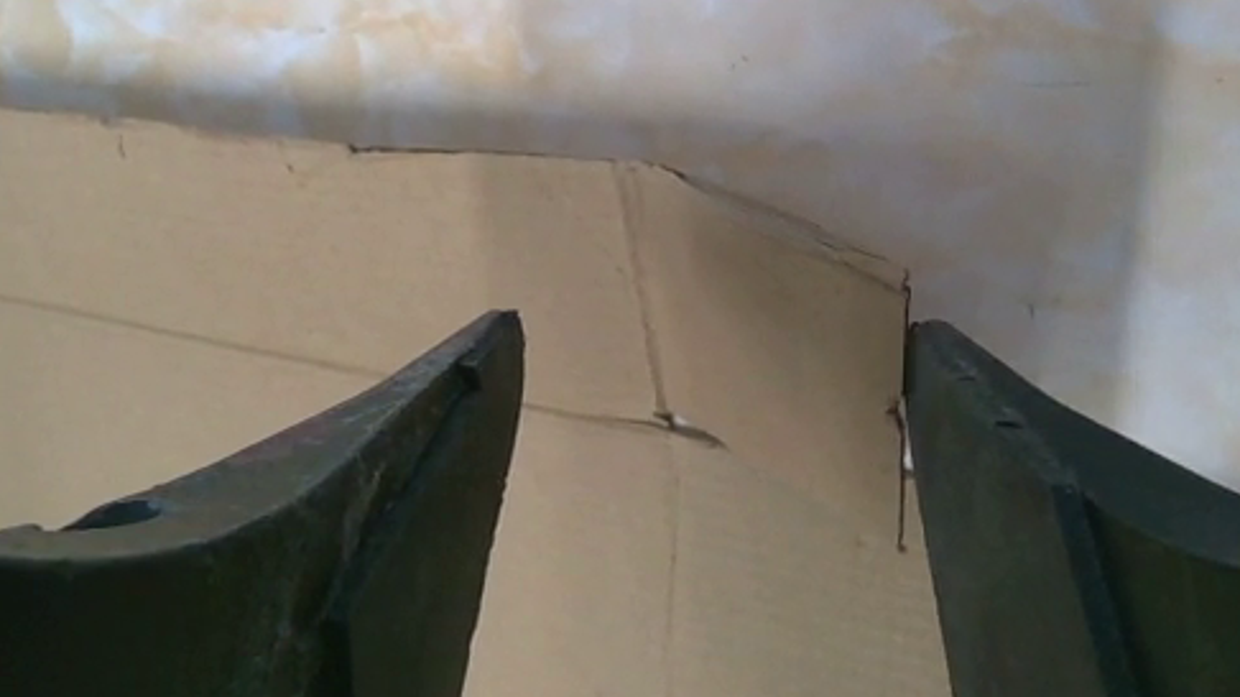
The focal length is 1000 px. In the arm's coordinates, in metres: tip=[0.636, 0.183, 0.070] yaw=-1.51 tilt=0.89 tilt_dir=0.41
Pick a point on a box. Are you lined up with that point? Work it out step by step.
Box: pixel (141, 297)
Going straight down, the gripper lands at: (748, 330)
Gap right in the picture ≈ -0.175 m
Gap up in the picture ≈ -0.008 m (as if seen from straight overhead; perspective puts the point's pixel above the landing spot)
Picture right, in the arm's axes = (cos(yaw), sin(yaw)) = (cos(-1.51), sin(-1.51)) = (0.061, -0.998)
Picture up, in the arm's axes = (-sin(yaw), cos(yaw)) = (0.998, 0.061)
Move = gap right · picture right + gap up · picture up = -0.175 · (0.061, -0.998) + (-0.008) · (0.998, 0.061) = (-0.019, 0.174) m
New position = tip + move = (0.636, 0.183) + (-0.019, 0.174) = (0.617, 0.357) m
Distance to move = √((-0.019)² + 0.174²) = 0.175 m
Lined up (within 0.02 m)? 0.175 ≥ 0.02, so no
